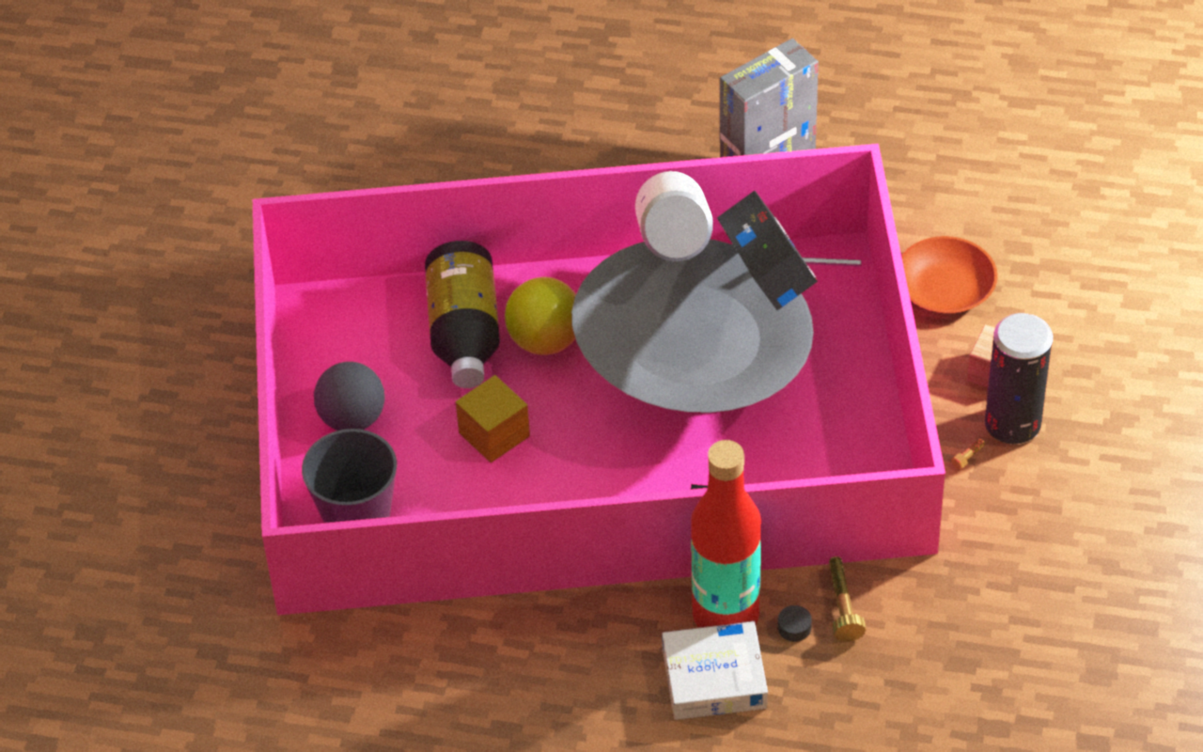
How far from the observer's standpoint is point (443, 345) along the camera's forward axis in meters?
2.957

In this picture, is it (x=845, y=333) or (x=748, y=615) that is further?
(x=845, y=333)

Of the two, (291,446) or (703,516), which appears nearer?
(703,516)

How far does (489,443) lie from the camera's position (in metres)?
2.901

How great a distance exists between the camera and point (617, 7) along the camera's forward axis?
3.308 meters

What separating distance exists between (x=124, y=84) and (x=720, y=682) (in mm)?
979

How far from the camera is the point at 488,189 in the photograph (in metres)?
2.995

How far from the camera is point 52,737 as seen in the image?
275.1cm

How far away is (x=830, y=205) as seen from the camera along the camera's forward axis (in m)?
3.057

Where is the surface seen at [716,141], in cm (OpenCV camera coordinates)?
(11.7, -23.8, 318.0)

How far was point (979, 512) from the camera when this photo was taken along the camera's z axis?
287.5cm

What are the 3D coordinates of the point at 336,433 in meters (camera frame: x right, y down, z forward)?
(-0.241, 0.053, 2.856)

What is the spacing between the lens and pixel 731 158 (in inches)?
118.14

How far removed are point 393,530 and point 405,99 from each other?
64.4 cm

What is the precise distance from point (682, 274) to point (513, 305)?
163mm

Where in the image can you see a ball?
(349, 396)

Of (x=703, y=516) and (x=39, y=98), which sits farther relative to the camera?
(x=39, y=98)

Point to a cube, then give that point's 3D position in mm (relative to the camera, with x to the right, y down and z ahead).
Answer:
[492,418], at (-100, 39, 2897)

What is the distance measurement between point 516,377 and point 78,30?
0.677m
